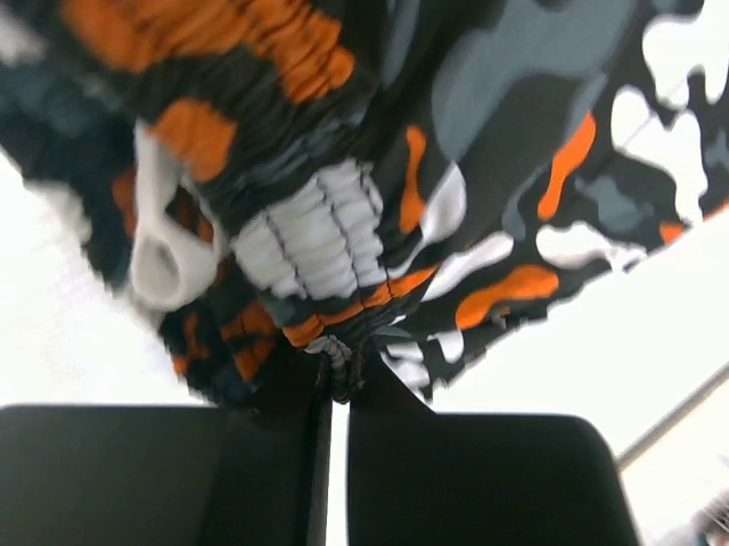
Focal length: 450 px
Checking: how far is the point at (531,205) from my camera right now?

That's 16.0 cm.

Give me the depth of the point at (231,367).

Roughly 12.3 cm.

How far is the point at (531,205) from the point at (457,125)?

My estimate is 6.0 cm.

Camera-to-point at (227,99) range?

It's about 7.8 cm away.

